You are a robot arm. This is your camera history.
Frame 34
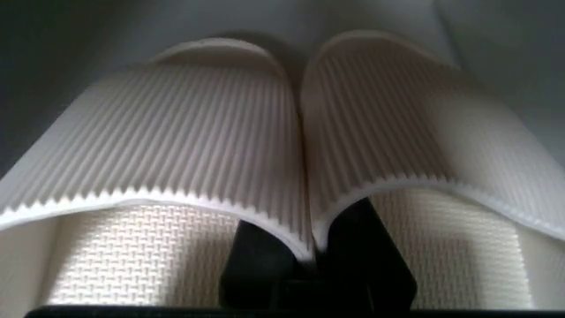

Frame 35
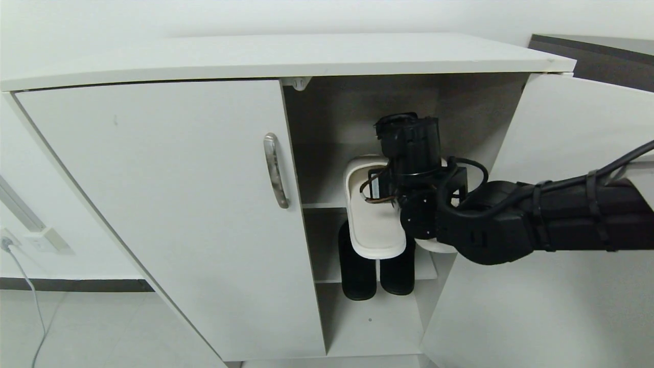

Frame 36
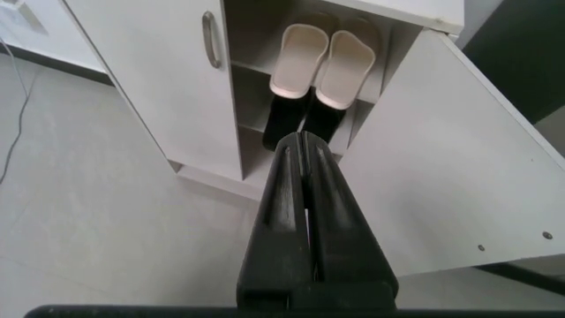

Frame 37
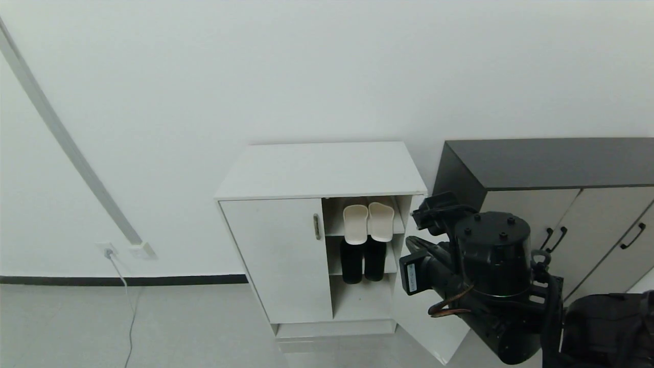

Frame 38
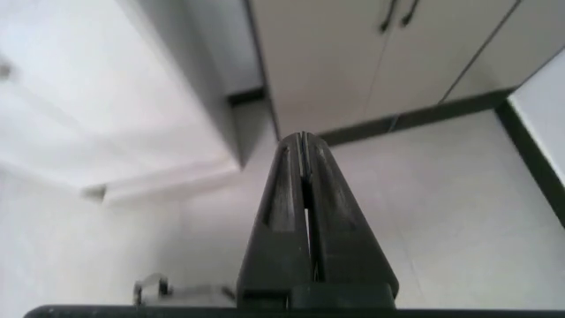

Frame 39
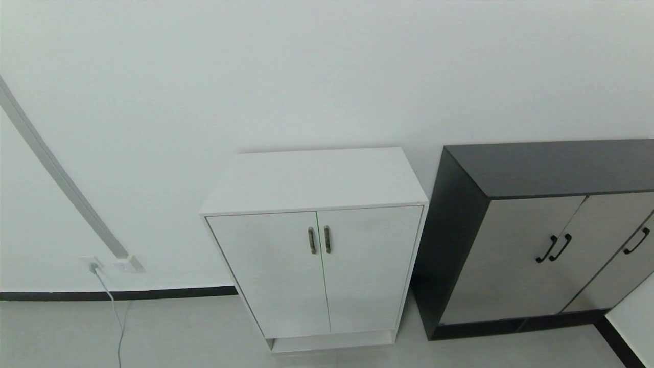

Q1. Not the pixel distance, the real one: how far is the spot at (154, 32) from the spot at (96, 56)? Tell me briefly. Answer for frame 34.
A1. About 1.9 inches.

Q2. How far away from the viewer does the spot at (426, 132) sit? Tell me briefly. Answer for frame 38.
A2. 45.3 inches, roughly.

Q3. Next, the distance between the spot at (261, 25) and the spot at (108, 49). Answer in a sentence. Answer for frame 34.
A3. That's roughly 5.2 inches.

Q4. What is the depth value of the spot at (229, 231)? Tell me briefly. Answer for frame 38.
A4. Roughly 41.8 inches from the viewpoint.

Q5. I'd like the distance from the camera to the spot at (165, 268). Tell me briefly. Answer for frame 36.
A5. About 40.2 inches.

